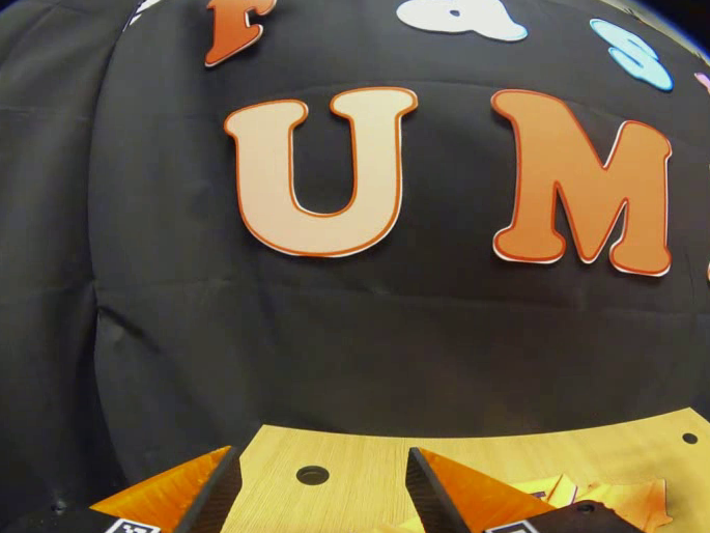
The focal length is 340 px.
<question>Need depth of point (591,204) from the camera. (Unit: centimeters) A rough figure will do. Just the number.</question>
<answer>44</answer>
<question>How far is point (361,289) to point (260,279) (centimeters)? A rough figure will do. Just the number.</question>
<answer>17</answer>
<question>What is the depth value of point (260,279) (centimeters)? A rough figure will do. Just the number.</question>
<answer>55</answer>
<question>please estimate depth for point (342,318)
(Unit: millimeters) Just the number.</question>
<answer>538</answer>
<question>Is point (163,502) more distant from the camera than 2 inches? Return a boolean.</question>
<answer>true</answer>
